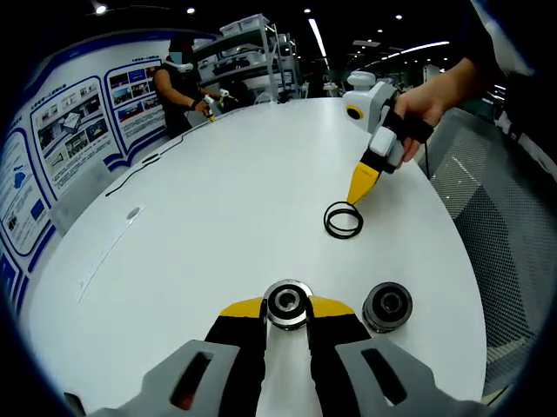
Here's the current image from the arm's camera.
- the wheel seen at <287, 302>/the spot at pixel <303, 152> farther from lens: the spot at pixel <303, 152>
- viewer distance to the person seen at <178, 82>: 93.2 centimeters
- the wheel seen at <287, 302> / the person seen at <178, 82> distance: 150.3 centimeters
